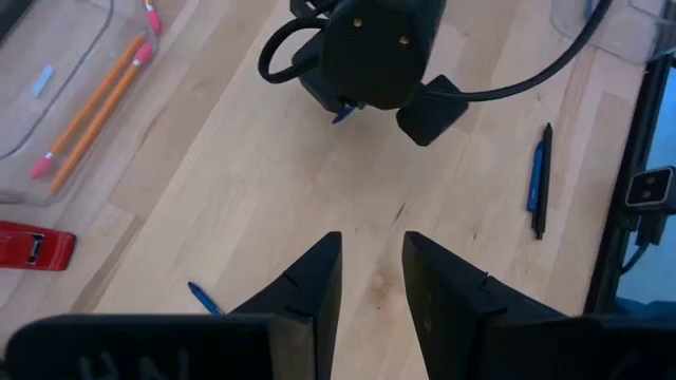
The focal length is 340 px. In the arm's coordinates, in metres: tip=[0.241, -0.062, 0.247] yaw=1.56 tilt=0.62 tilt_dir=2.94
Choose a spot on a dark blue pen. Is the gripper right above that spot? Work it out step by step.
Dark blue pen: at (207, 302)
Going straight down, the gripper lands at: (318, 275)
Error right in the picture ≈ -0.111 m
Error up in the picture ≈ -0.027 m
Picture right, in the arm's axes = (cos(yaw), sin(yaw)) = (cos(1.56), sin(1.56)) = (0.011, 1.000)
Picture up, in the arm's axes = (-sin(yaw), cos(yaw)) = (-1.000, 0.011)
Move = error right × picture right + error up × picture up = -0.111 × (0.011, 1.000) + (-0.027) × (-1.000, 0.011) = (0.026, -0.111) m
Target = tip + move = (0.241, -0.062) + (0.026, -0.111) = (0.267, -0.173) m
Distance to move = √(0.026² + (-0.111)²) = 0.114 m
Lined up (within 0.02 m)? 0.114 ≥ 0.02, so no
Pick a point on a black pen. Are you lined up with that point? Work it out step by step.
Black pen: at (547, 135)
Going straight down, the gripper lands at: (318, 275)
Error right in the picture ≈ 0.274 m
Error up in the picture ≈ 0.166 m
Picture right, in the arm's axes = (cos(yaw), sin(yaw)) = (cos(1.56), sin(1.56)) = (0.011, 1.000)
Picture up, in the arm's axes = (-sin(yaw), cos(yaw)) = (-1.000, 0.011)
Move = error right × picture right + error up × picture up = 0.274 × (0.011, 1.000) + 0.166 × (-1.000, 0.011) = (-0.163, 0.276) m
Target = tip + move = (0.241, -0.062) + (-0.163, 0.276) = (0.078, 0.214) m
Distance to move = √((-0.163)² + 0.276²) = 0.321 m
Lined up (within 0.02 m)? 0.321 ≥ 0.02, so no
